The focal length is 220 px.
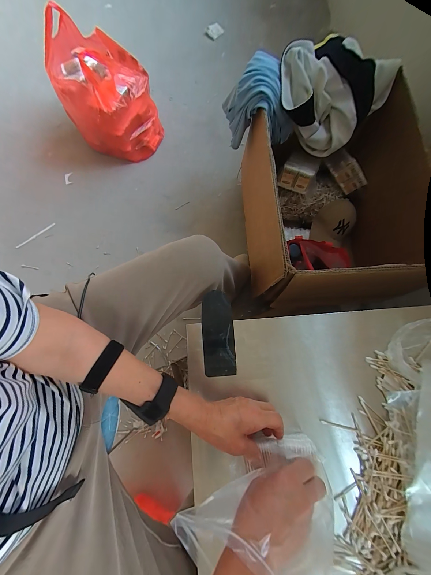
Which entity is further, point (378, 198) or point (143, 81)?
point (143, 81)

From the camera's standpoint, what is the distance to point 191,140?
1.095 metres

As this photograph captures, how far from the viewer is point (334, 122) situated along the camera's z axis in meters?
0.669

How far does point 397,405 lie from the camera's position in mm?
386

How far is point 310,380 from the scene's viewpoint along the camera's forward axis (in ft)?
1.354

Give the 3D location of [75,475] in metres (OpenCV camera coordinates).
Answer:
(-0.209, 0.280, 0.334)

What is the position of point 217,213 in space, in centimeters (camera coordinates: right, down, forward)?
(0.9, -34.0, 102.5)

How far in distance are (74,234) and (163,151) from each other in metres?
0.585

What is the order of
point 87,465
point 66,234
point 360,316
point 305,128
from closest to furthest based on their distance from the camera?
point 87,465
point 360,316
point 305,128
point 66,234

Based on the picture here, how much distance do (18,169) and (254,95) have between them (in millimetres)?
1232

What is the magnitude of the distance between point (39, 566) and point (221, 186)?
45.44 inches

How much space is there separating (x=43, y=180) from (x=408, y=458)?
158.6 centimetres

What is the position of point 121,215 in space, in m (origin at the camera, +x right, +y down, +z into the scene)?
(-0.425, -0.326, 1.013)

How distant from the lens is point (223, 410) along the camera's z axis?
1.083 ft

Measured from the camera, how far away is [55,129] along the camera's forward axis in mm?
1123

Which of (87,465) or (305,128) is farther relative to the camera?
(305,128)

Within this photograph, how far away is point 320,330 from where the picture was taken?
0.433 m

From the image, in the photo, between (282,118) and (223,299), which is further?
(282,118)

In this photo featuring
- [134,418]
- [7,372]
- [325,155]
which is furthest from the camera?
[134,418]

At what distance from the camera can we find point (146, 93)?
0.935m

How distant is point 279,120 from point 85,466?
95.0 centimetres

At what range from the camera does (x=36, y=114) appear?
118.4cm

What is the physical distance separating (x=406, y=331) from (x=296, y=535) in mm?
338
